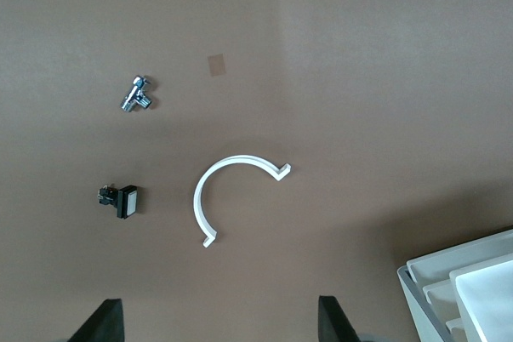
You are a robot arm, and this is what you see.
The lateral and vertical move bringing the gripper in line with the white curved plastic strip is 64 millimetres to the right and 39 millimetres up.
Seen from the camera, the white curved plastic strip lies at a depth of 527 millimetres.
